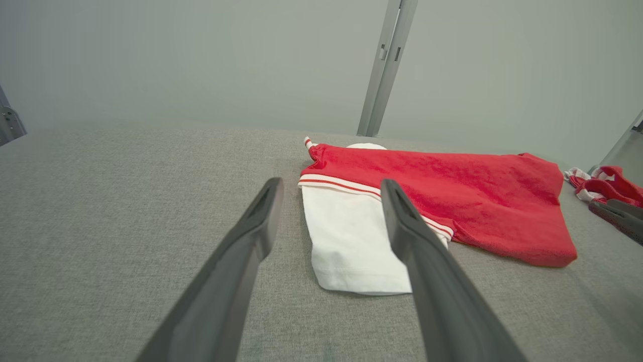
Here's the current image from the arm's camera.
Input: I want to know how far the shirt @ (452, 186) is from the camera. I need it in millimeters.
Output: 287mm.
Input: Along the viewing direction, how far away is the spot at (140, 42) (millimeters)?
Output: I'd say 572mm.
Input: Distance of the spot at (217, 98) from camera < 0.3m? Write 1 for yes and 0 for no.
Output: 0
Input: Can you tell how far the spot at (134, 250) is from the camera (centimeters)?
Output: I'd estimate 19.2cm.
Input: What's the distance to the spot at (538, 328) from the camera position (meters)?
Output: That's 0.191m.
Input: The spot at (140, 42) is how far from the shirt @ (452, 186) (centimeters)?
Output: 73.2cm or so.
